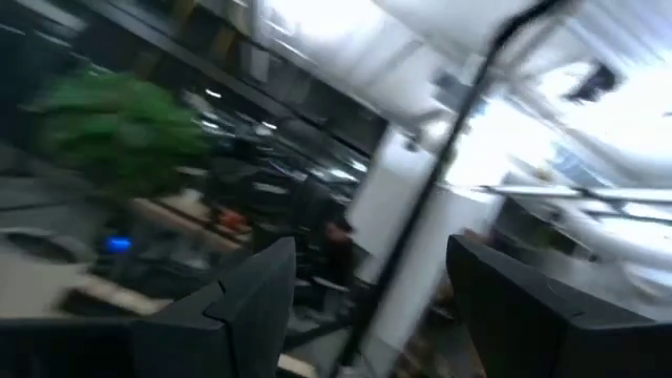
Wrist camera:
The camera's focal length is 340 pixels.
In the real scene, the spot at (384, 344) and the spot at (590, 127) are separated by 3.0 m, point to point.
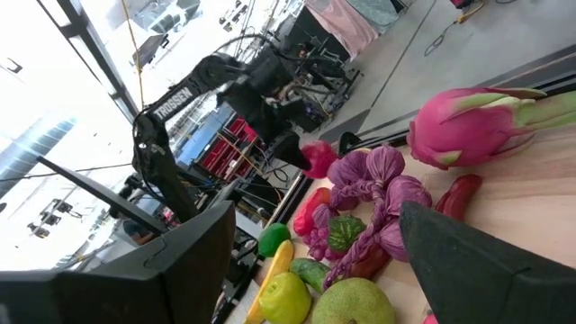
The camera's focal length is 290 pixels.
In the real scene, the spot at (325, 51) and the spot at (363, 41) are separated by 0.5 m, point to point.
